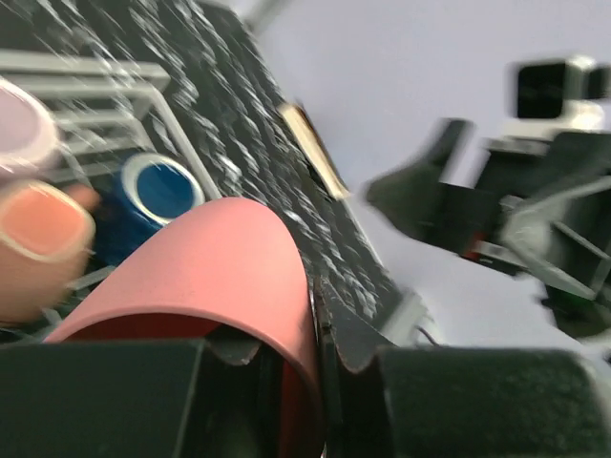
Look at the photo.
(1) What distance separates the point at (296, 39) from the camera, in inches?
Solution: 33.0in
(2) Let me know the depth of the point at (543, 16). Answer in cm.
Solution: 61.2cm
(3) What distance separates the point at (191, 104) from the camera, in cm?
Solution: 59.0cm
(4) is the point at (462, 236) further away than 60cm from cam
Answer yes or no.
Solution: no
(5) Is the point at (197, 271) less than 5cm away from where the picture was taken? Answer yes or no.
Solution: no
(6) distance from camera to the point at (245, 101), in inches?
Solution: 27.4in
